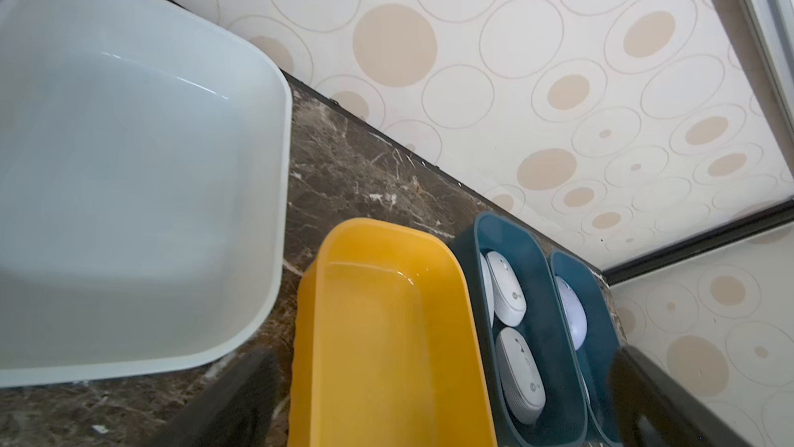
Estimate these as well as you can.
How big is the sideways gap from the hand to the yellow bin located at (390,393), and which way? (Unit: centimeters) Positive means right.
-4.5
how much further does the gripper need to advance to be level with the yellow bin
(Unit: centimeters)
12.4
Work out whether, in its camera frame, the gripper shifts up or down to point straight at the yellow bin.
down
